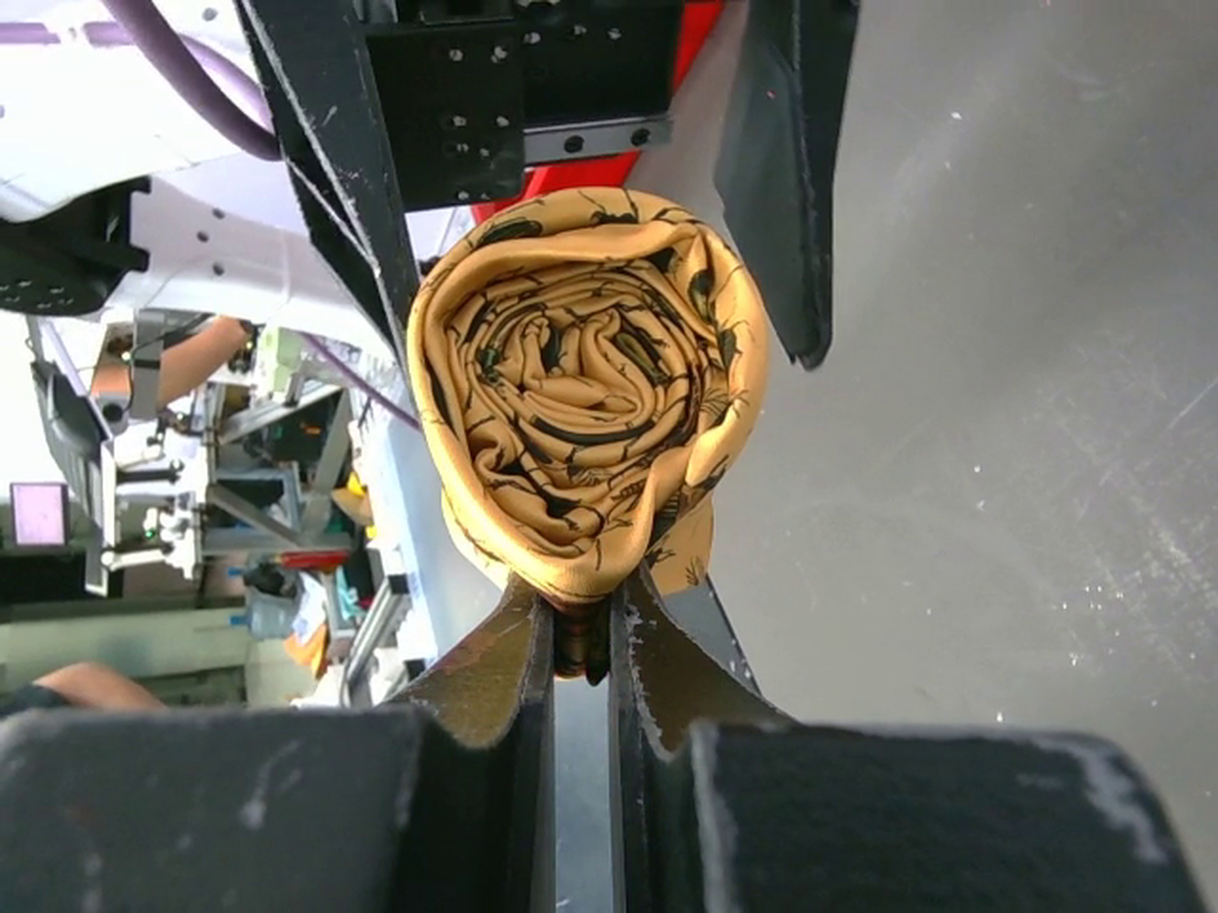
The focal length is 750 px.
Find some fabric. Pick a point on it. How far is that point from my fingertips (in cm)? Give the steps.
Where the fingertips would meet: at (590, 564), depth ≈ 14.9 cm
Fabric: at (585, 337), depth ≈ 13.1 cm
Forward = object depth - fingertip depth = 13.1 - 14.9 = -1.8 cm
Right of the fingertips ≈ 0.0 cm
Down from the fingertips ≈ -4.2 cm
Distance = √(forward² + right² + down²) = √((-1.8)² + 0.0² + (-4.2)²) = 4.6 cm
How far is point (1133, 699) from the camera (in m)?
0.290
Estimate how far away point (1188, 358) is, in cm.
27.7
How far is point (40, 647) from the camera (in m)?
4.460
